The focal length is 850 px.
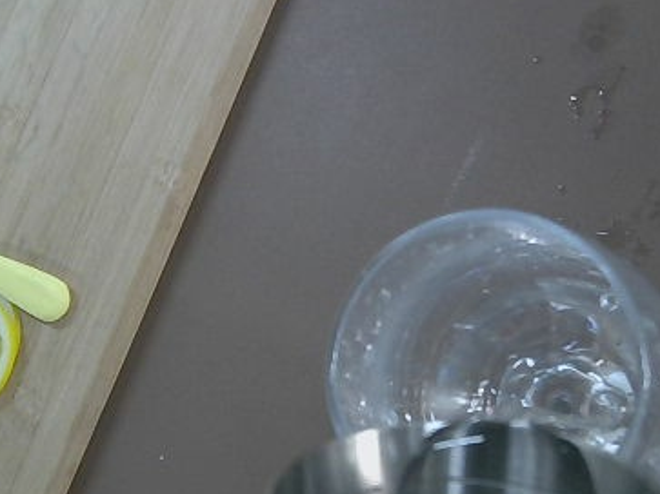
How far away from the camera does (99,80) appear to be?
0.458 metres

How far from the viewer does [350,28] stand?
42.0 cm

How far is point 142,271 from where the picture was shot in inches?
16.61

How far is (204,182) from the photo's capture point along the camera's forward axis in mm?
435

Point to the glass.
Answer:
(515, 340)

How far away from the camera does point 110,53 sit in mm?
459

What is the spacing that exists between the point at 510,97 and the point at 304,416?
171 millimetres

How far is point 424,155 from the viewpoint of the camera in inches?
15.26

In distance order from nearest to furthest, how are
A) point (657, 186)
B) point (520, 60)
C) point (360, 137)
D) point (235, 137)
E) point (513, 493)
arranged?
1. point (513, 493)
2. point (657, 186)
3. point (520, 60)
4. point (360, 137)
5. point (235, 137)

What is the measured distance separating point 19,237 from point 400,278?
328 mm

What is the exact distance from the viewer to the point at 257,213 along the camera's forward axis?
1.370 feet

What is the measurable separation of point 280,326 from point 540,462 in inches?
8.65

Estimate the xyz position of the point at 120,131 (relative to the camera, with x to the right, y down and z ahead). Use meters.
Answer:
(-0.106, -0.058, 0.444)

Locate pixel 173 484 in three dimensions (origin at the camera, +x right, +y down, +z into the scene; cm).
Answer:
(-7.5, 11.3, 40.2)

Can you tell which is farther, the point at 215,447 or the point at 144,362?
the point at 144,362

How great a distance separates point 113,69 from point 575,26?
0.235m

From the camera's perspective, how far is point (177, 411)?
410 mm

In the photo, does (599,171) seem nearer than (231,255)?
Yes
